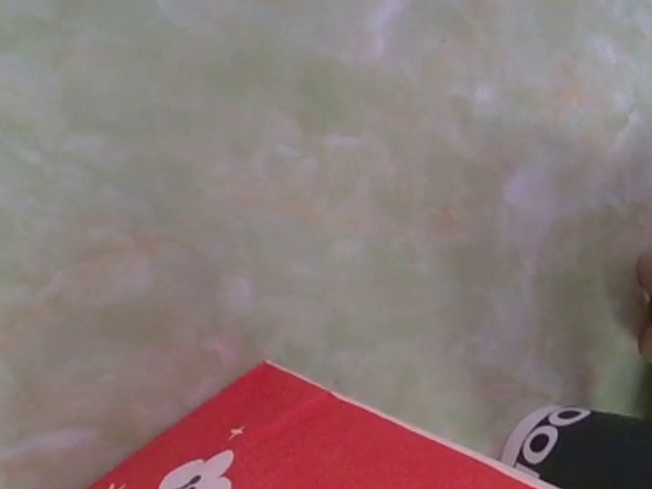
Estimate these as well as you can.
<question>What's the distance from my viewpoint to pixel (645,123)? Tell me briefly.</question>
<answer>Looking through the camera, pixel (645,123) is about 0.35 meters away.</answer>
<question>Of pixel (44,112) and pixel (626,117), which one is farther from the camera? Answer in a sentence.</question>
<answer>As for pixel (626,117) and pixel (44,112), the farther away is pixel (626,117).</answer>
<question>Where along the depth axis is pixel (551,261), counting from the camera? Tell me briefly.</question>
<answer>From the lens, pixel (551,261) is about 0.33 meters away.</answer>
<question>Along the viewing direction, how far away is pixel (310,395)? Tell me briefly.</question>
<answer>The camera depth at pixel (310,395) is 0.22 meters.</answer>
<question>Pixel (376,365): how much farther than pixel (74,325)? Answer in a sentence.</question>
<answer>With pixel (74,325) set to zero depth, pixel (376,365) sits at 0.05 meters.</answer>
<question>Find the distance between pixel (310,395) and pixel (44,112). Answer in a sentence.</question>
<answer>Measured in 3D, the distance from pixel (310,395) to pixel (44,112) is 0.12 meters.</answer>
